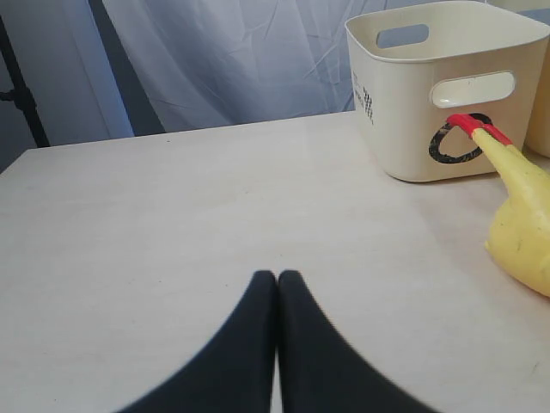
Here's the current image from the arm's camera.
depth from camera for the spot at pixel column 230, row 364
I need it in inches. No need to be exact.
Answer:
3 in
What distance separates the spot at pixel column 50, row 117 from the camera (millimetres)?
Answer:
1089 mm
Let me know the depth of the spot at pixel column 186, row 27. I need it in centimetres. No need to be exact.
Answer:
82 cm
